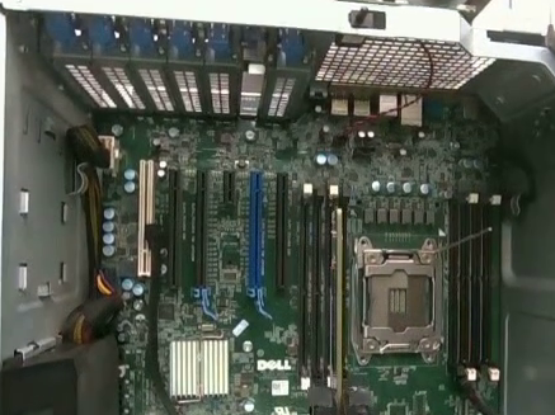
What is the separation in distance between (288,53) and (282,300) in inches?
7.45

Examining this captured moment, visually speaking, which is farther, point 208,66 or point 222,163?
point 222,163

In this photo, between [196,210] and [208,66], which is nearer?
[208,66]

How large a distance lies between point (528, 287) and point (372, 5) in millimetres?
248

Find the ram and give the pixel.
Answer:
(337, 305)

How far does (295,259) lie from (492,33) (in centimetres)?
21.0

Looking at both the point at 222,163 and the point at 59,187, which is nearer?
the point at 59,187

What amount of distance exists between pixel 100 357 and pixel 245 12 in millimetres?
221

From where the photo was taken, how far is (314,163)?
1.330ft

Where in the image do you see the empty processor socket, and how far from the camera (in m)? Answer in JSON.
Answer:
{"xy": [394, 298], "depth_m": 0.397}

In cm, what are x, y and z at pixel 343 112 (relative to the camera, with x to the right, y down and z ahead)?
(5.2, -7.4, 39.6)

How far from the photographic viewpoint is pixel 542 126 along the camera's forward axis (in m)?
0.356

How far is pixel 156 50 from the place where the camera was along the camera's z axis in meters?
0.289

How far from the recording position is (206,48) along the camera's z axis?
288mm

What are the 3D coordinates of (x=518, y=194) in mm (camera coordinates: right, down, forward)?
(196, -11, 393)

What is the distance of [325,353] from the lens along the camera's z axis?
38.8cm

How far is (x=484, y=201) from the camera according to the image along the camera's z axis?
40.0 centimetres

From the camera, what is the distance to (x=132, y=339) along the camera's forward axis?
38.0cm

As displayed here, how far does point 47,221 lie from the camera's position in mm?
302
